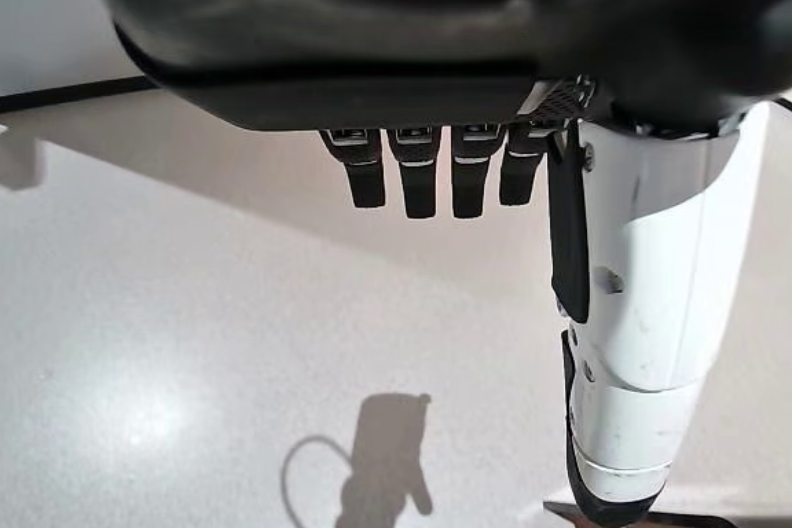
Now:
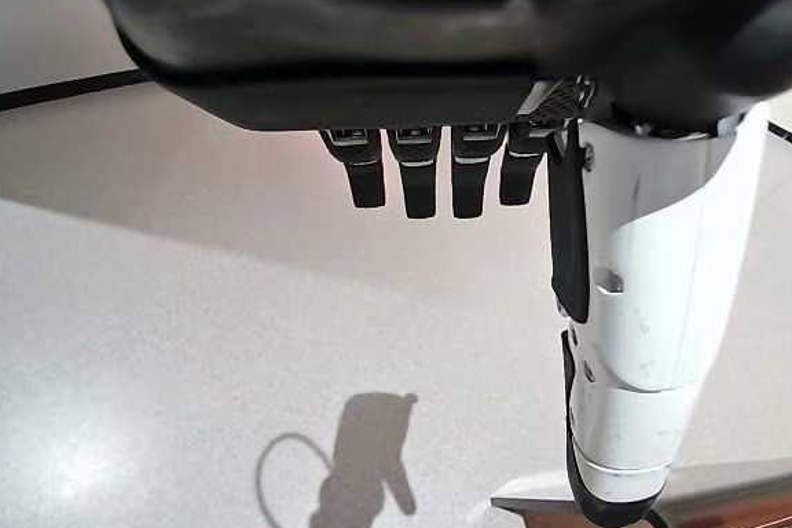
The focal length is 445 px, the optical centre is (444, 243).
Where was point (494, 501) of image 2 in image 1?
[545, 505]
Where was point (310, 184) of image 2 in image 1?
hidden
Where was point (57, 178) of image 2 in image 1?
[173, 153]
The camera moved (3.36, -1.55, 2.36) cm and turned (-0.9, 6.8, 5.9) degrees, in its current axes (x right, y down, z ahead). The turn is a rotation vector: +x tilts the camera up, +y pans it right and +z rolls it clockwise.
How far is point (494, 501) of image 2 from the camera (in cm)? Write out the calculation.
In image 1: (545, 505)
Lens distortion: small
With the camera's turn undone = (545, 505) rotated by (0.9, -6.8, -5.9) degrees = (515, 481)
Parallax in x = 515 - 494 = 21 px
Pixels from centre = 515 - 444 = 71 px
Depth = (focal length × move right - pixels from centre × move ahead) / parallax = (445 × 3.36 - 71 × 2.36) / 21 = (1495.2 - 167.56) / 21 = 1327.64 / 21 = 63.2 cm
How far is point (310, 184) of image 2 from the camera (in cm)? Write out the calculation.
In image 1: hidden, so can't triangulate
Estimated depth ≈ 92.4 cm
